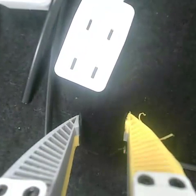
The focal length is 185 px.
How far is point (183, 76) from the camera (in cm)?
12.6
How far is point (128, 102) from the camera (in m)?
0.127
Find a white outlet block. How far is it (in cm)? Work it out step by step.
Position in the image: (92, 45)
Edges: (69, 29), (121, 50)
Size in pixels = sqrt((121 - 69)**2 + (50 - 29)**2) = 56 px
Physical size ~ 2.9 cm
Distance = focal length * physical size / size in pixels = 185 * 2.9 / 56 = 9.6 cm
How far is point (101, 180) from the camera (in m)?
0.135
